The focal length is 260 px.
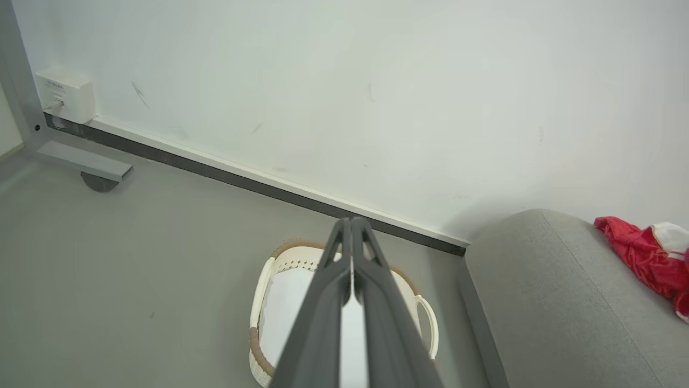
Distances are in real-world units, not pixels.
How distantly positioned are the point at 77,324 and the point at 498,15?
2.880 ft

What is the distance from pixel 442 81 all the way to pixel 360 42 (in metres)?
0.19

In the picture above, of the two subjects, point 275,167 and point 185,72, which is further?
point 275,167

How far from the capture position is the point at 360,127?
2.006ft

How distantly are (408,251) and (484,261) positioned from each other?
8.72 inches

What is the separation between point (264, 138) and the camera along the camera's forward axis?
632 millimetres

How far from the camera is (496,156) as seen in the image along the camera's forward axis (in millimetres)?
649

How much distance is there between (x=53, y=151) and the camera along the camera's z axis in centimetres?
48.9

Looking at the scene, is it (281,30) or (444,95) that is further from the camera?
(444,95)

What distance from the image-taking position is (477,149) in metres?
0.64

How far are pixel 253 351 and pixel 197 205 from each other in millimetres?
427

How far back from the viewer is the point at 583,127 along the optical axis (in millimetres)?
593

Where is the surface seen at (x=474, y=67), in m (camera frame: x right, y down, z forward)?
(0.261, -0.280, 0.522)

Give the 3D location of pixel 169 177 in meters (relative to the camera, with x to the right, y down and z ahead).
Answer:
(-0.441, -0.074, 0.651)

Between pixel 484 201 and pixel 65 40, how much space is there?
1.05 meters

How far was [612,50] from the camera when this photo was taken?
0.49m

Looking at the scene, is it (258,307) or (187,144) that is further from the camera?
(187,144)

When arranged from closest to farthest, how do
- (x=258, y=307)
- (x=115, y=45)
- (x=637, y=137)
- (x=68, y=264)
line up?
(x=258, y=307), (x=68, y=264), (x=115, y=45), (x=637, y=137)

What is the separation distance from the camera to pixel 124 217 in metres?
0.53

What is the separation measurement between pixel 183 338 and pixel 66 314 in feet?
0.59

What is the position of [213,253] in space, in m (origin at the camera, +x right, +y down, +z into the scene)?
(-0.280, 0.101, 0.556)

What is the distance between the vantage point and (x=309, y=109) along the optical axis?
1.920 feet

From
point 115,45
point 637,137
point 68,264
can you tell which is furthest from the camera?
point 637,137
